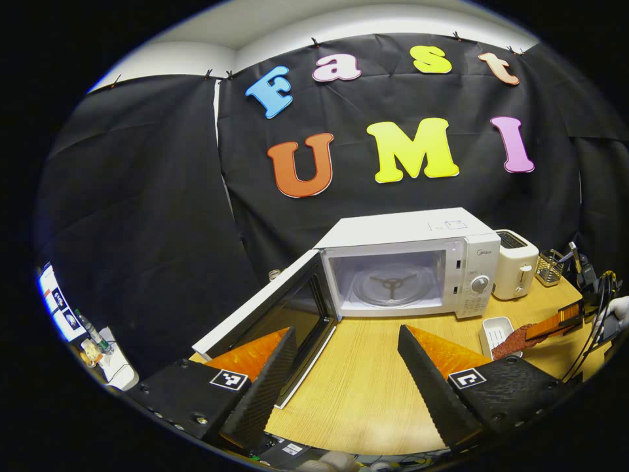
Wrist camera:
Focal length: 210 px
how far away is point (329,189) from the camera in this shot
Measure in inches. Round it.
33 in

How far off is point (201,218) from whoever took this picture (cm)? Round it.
84 cm

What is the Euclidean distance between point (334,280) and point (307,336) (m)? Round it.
0.17 m

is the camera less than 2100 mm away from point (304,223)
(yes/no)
yes

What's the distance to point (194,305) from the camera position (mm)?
798 mm

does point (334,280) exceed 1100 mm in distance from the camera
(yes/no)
no

